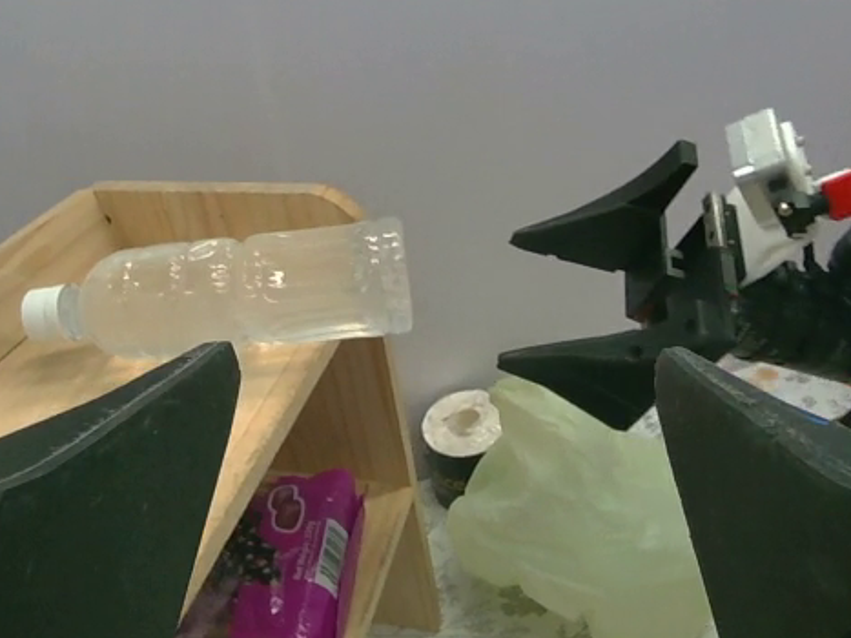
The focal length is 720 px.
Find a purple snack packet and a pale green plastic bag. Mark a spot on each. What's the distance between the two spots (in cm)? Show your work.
Purple snack packet: at (259, 631), depth ≈ 41.7 cm
Pale green plastic bag: at (567, 514), depth ≈ 54.1 cm
Difference in the image plane ≈ 20.3 cm
Depth difference = 54.1 − 41.7 = 12.4 cm
Total distance = √(difference in the image plane² + depth difference²) = √(20.3² + 12.4²) = 23.8 cm
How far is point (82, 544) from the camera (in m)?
0.089
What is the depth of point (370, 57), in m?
0.624
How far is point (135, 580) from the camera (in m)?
0.103
